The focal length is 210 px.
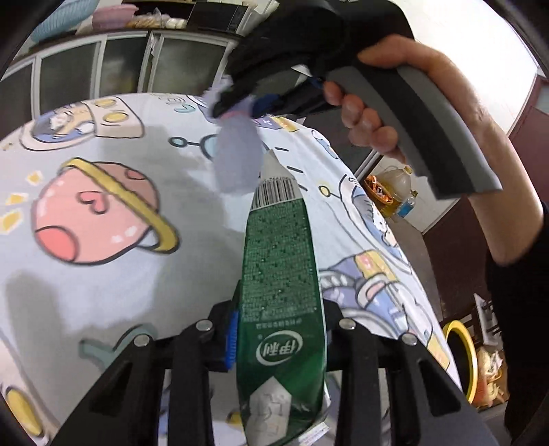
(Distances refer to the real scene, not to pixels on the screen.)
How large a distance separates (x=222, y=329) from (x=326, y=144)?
0.56 metres

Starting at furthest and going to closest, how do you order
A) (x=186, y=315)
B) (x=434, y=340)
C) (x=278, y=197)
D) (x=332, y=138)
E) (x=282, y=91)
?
(x=332, y=138), (x=282, y=91), (x=434, y=340), (x=186, y=315), (x=278, y=197)

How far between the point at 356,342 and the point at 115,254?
0.607 ft

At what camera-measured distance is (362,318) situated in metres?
0.21

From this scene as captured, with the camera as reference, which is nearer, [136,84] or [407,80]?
[407,80]

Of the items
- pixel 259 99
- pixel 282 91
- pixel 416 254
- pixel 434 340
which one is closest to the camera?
pixel 259 99

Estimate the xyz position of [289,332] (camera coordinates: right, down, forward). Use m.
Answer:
(0.005, 0.035, 0.070)

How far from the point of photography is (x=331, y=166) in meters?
0.42

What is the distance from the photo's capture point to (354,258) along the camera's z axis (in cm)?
27.0

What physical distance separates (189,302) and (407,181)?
1.80 m

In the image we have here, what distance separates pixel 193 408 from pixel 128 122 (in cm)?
38.1

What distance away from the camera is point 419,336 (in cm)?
23.1

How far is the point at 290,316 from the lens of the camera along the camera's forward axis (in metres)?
0.07

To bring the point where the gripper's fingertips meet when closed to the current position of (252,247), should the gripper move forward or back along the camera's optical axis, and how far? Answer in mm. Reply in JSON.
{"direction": "back", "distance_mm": 30}

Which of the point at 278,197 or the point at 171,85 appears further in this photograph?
the point at 171,85

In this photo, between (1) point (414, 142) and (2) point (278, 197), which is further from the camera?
(2) point (278, 197)

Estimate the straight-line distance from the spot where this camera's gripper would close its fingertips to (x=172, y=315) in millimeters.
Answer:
83

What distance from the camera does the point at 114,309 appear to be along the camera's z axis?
119 mm

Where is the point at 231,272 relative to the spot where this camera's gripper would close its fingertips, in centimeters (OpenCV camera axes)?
(-3.9, -0.1, 5.6)

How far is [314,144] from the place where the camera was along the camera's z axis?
45.1cm

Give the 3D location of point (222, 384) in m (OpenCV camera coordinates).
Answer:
(-0.038, 0.109, 0.123)

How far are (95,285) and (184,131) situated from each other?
0.27 meters

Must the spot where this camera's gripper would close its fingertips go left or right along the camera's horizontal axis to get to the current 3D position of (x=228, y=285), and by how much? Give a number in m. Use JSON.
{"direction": "left", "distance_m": 0.041}

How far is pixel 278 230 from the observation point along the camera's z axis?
0.334ft

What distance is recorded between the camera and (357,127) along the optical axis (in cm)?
11.4

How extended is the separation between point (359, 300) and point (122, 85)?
5.746 feet

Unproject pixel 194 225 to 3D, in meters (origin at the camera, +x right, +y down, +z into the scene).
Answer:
(-0.079, -0.010, 0.200)
